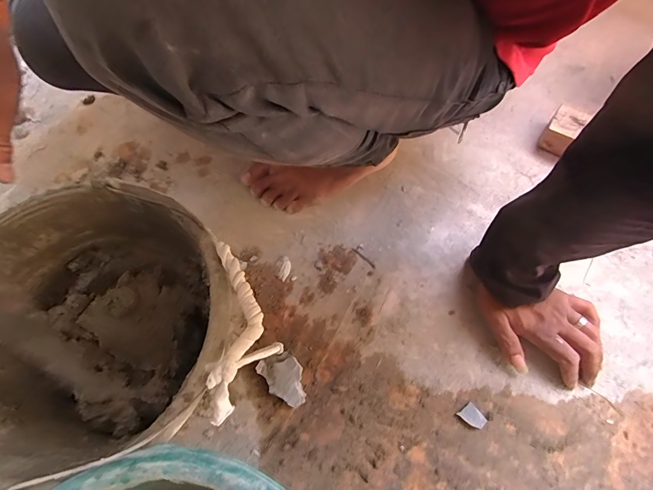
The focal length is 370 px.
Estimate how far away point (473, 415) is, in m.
0.399
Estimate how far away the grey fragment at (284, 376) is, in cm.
41.8
